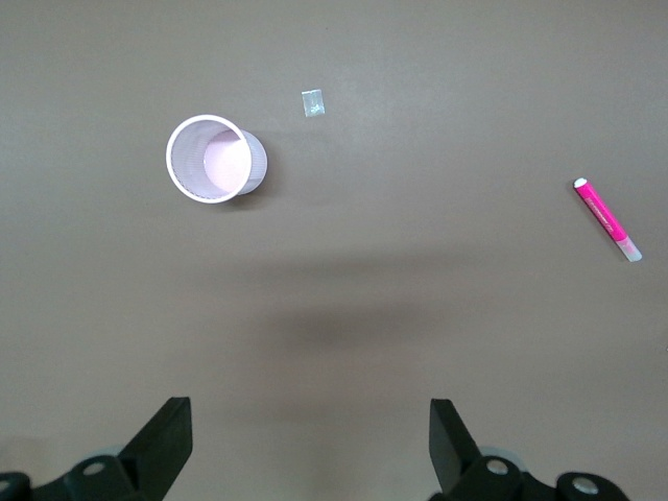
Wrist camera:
| range to the small scrap from gripper tips (cm) | 41.9 |
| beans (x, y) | Not in frame. |
